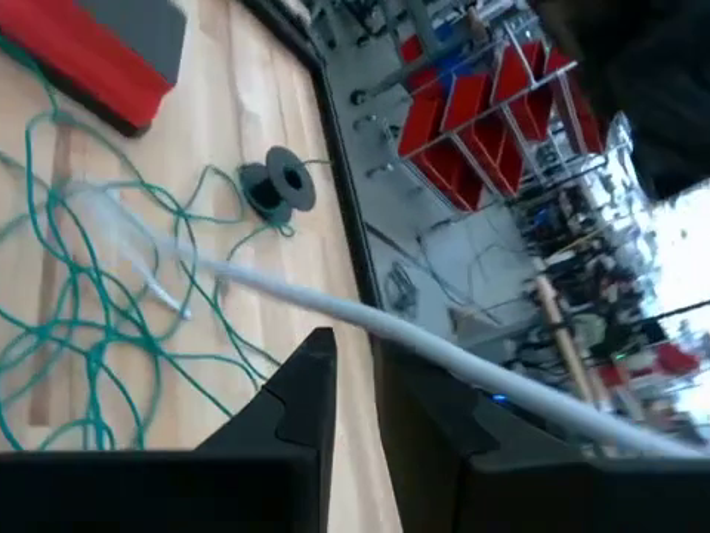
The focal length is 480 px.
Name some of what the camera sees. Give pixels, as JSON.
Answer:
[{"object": "teal-green cord", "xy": [58, 310]}, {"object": "white cord", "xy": [324, 310]}]

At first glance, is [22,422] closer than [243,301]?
Yes

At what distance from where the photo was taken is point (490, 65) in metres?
3.134

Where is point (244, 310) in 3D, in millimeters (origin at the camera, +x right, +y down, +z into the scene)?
(-87, 34, 369)

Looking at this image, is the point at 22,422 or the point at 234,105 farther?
the point at 234,105

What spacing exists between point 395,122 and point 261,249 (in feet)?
10.922

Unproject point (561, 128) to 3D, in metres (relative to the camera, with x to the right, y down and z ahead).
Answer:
(1.399, -0.945, 3.395)

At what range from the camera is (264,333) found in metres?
0.381

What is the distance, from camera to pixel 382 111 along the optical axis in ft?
11.606

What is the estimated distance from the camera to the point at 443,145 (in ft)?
10.720

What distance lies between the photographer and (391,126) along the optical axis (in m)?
3.584

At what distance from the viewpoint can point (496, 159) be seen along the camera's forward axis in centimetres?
341.4

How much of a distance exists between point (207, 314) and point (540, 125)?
128.53 inches

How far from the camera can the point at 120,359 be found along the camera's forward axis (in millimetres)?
257

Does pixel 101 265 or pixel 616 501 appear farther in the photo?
pixel 101 265

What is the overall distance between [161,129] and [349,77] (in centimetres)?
348.4

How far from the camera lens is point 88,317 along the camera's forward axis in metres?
0.249

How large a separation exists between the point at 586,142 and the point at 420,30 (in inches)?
53.93
